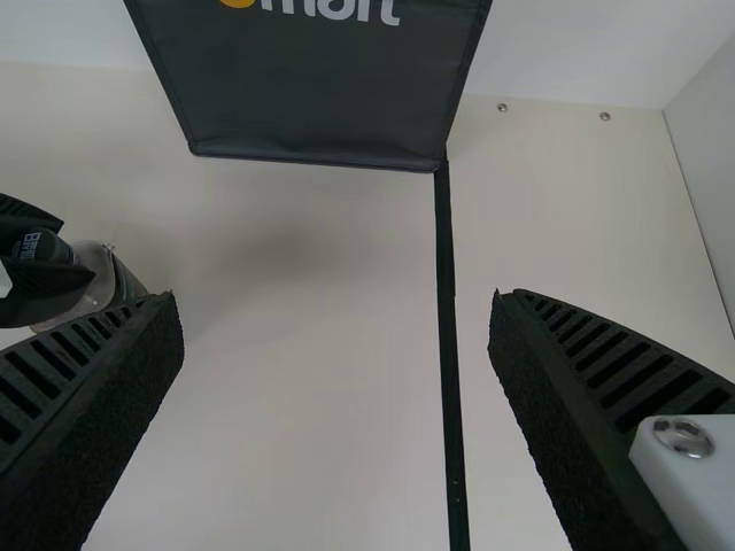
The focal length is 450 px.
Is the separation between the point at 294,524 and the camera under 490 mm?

yes

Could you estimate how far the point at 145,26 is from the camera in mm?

around 380 mm

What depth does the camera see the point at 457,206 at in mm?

around 515 mm

